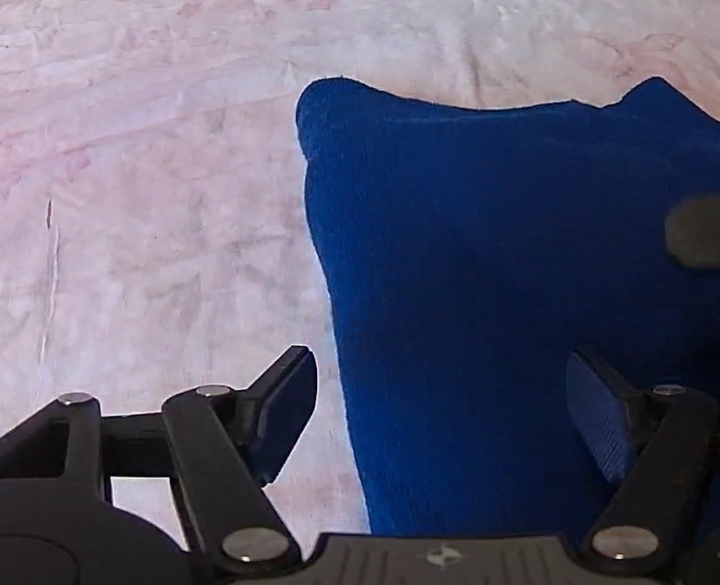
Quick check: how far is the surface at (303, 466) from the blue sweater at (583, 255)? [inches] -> Close to 4.4 inches.
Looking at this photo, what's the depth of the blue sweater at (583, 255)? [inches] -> Depth: 6.7 inches.
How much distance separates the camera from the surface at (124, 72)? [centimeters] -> Around 38.2 centimeters.
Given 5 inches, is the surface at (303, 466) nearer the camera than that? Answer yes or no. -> No
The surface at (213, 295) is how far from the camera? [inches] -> 10.0 inches.
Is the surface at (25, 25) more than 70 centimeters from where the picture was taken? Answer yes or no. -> No
